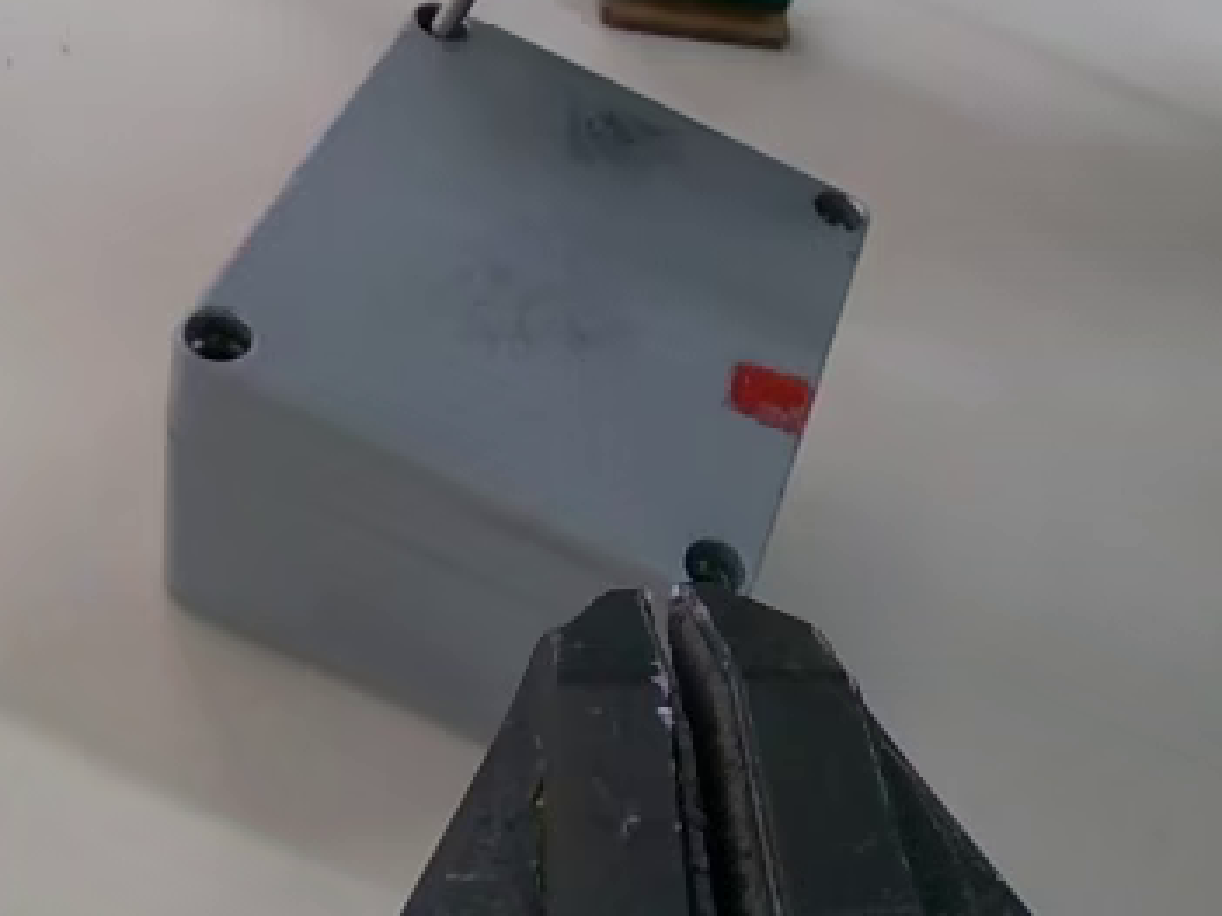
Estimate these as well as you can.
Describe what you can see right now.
A grey box with holes at its corners and a red mark on top sits on a pale surface, with the dark jaws of my gripper in front of it.

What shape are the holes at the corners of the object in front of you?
Round

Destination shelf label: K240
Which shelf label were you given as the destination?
The destination shelf label is K240.

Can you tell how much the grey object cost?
No, I can't tell its price from the photo.

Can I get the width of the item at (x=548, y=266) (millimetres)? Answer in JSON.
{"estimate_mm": 66}

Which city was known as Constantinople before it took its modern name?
Istanbul was formerly known as Constantinople.

